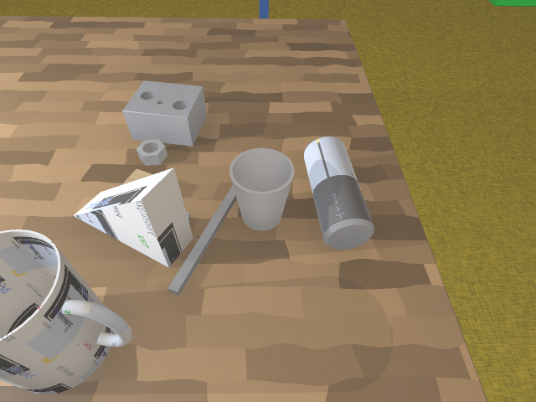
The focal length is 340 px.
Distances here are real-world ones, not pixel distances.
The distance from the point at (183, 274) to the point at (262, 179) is 13.4 cm.
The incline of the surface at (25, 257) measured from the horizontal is 90°.
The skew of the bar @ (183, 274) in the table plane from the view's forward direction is 20°.
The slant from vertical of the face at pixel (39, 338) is 0°.
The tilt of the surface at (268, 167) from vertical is 8°.
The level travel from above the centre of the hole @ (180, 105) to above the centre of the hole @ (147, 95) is 5.3 cm.
